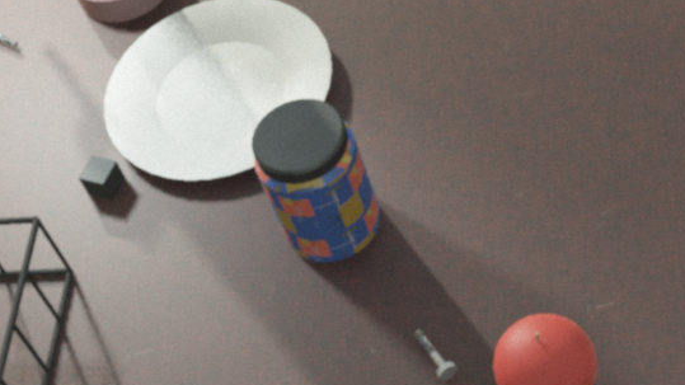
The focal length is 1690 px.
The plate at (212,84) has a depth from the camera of 1.42 m.
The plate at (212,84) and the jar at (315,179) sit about 0.24 m from each other.
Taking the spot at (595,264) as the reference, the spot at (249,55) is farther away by 0.20 m.
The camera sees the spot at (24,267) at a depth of 1.25 m.
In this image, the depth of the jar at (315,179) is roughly 1.21 m.
